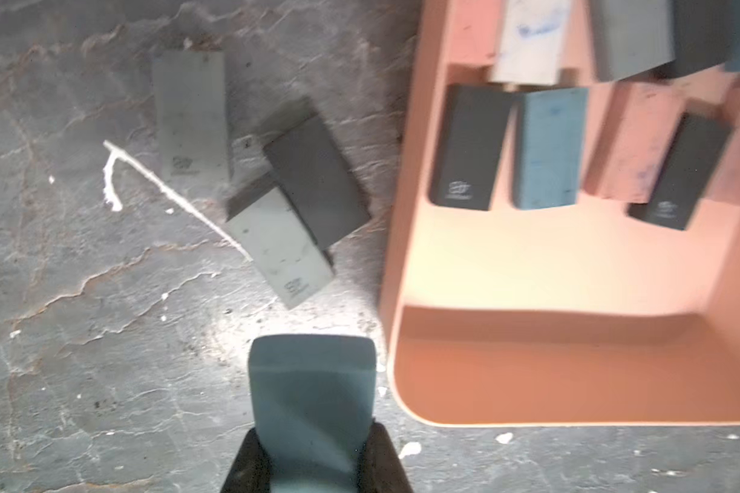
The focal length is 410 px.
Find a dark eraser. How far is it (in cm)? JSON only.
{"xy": [473, 131], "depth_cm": 15.5}
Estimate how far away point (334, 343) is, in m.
0.08
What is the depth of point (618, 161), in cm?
16.5
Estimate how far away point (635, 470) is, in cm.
22.9
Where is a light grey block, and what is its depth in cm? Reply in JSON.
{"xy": [187, 73], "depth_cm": 14.0}
